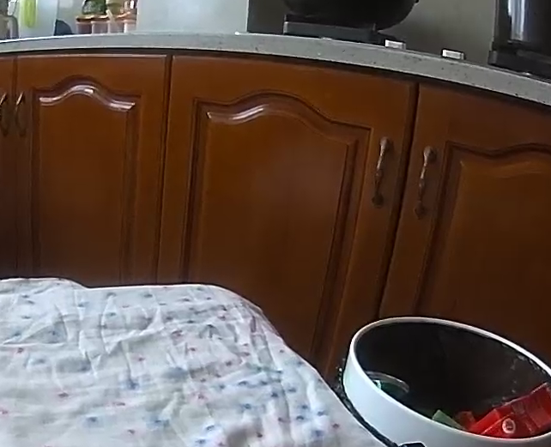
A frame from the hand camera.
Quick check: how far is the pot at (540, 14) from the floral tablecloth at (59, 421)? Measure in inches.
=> ~38.4 inches.
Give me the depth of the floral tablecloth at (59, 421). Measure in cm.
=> ~28.7 centimeters.
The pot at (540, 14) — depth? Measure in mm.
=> ~833 millimeters.
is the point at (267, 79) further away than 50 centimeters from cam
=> Yes.
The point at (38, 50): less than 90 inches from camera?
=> Yes.
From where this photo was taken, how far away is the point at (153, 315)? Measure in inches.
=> ~17.4 inches.
